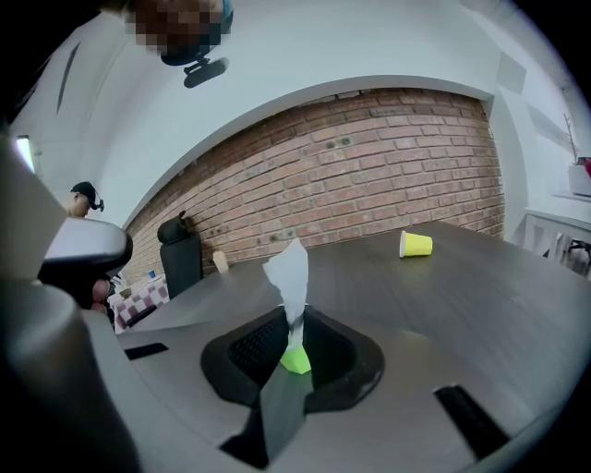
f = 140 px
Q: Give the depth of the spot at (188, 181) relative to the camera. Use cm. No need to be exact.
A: I'd say 70 cm.
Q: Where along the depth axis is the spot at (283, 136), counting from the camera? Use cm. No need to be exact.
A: About 54 cm from the camera.
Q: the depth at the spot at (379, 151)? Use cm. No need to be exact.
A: Close to 47 cm.
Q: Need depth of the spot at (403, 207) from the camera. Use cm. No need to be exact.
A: Close to 50 cm.
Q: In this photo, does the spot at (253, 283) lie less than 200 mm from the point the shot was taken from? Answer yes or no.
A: no
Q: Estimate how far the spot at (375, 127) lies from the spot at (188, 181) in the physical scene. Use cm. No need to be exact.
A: approx 103 cm
